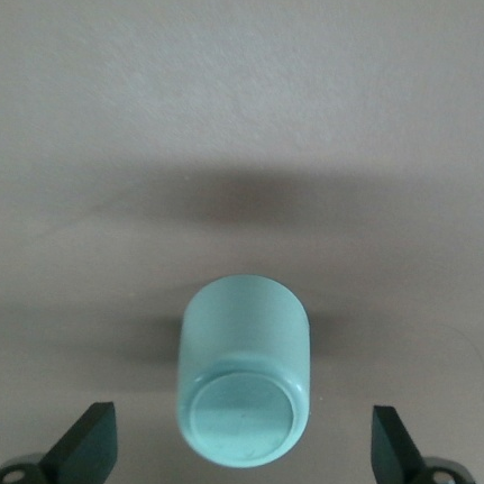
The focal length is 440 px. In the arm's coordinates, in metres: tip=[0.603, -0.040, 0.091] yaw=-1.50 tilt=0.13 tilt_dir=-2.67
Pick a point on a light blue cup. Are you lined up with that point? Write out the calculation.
Light blue cup: pixel (243, 399)
Spot straight below the gripper: (248, 401)
Gap right in the image ≈ -0.002 m
Gap up in the image ≈ 0.001 m
Image right, in the arm's axes = (cos(yaw), sin(yaw)) = (cos(-1.50), sin(-1.50)) = (0.071, -0.997)
Image up, in the arm's axes = (-sin(yaw), cos(yaw)) = (0.997, 0.071)
Move = gap right × image right + gap up × image up = -0.002 × (0.071, -0.997) + 0.001 × (0.997, 0.071) = (0.001, 0.002) m
Goal = tip + move = (0.603, -0.040) + (0.001, 0.002) = (0.604, -0.038) m
Distance to move = √(0.001² + 0.002²) = 0.002 m
Lined up (within 0.02 m)? 0.002 < 0.02, so yes
